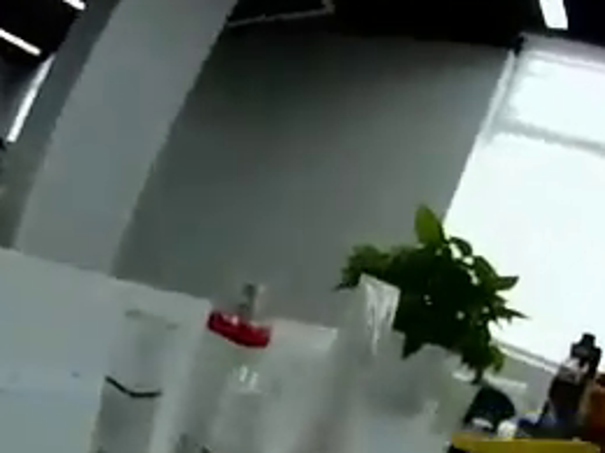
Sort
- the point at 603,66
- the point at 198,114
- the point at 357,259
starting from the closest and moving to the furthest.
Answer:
the point at 357,259 < the point at 603,66 < the point at 198,114

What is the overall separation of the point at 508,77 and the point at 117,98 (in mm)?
2160

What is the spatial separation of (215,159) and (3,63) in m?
2.753

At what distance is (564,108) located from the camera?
2246 millimetres

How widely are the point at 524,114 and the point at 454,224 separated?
27.81 inches

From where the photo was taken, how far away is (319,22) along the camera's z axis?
11.076 feet

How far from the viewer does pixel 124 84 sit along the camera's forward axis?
259.8cm

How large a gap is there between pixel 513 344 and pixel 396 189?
103.2cm

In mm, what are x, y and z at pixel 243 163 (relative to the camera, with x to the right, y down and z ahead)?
(-404, -422, 3283)

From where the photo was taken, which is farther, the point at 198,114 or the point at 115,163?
the point at 198,114

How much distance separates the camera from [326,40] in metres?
3.273

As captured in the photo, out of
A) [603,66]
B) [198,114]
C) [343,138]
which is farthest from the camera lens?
[198,114]

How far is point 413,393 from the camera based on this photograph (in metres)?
0.838

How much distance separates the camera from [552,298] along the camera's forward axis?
202.0 centimetres

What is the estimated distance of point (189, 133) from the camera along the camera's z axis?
12.143ft

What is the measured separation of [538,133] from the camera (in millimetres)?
2288

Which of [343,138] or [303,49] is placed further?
[303,49]

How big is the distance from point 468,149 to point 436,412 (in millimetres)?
1881

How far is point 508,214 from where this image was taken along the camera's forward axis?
2254 mm

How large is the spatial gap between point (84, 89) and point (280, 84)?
4.583 feet

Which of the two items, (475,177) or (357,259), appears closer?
(357,259)

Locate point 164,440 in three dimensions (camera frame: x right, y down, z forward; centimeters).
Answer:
(-12.4, 17.5, 37.9)

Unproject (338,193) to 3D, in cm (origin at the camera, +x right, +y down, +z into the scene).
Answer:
(20.2, -18.5, 280.0)
